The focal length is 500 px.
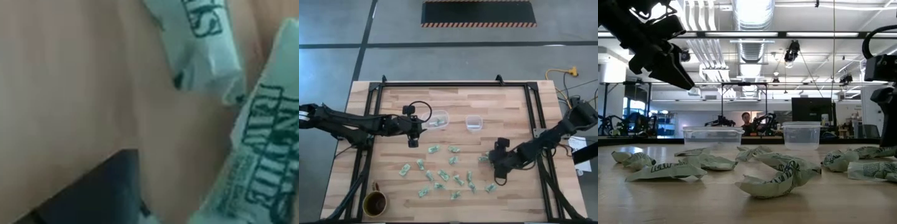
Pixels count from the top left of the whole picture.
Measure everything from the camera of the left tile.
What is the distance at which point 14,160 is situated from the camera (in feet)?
0.36

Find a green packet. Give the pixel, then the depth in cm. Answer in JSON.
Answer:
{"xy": [270, 158], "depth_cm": 10.2}

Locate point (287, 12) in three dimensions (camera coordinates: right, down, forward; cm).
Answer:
(3.3, -2.4, 11.6)

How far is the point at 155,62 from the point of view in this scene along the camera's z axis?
4.43 inches

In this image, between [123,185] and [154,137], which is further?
[154,137]

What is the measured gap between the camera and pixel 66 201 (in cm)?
8.1

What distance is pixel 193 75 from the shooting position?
0.10 metres

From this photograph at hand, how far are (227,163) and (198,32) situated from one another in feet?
0.09

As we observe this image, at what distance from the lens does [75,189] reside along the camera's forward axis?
86 millimetres

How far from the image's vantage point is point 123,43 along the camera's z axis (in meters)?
0.11

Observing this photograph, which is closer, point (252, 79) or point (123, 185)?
point (123, 185)

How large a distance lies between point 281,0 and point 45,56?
0.06 metres

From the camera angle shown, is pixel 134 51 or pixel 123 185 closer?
pixel 123 185

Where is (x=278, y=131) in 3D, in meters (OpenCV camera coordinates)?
(0.027, 0.004, 0.102)

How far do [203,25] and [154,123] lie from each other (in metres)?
0.03

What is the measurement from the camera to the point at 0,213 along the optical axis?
10.8 centimetres

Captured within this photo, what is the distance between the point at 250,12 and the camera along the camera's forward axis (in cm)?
11.5
